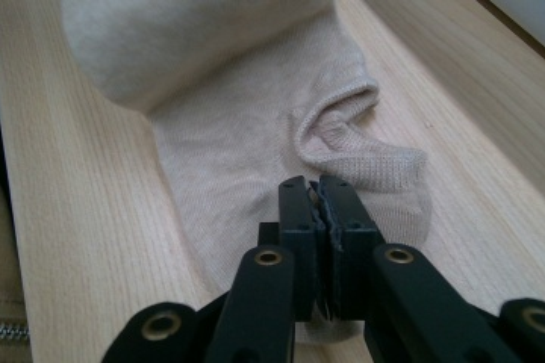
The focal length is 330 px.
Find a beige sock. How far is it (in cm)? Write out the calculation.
Location: (241, 71)
Endpoints: (164, 168), (359, 52)
Size in the image = sqrt((359 - 164)**2 + (168 - 52)**2) = 227 px
Actual size ~ 8.2 cm
Depth = focal length * actual size / size in the image = 330 * 8.2 / 227 = 11.9 cm
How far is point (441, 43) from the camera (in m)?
0.145
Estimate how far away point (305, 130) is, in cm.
10.8
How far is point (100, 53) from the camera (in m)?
0.100
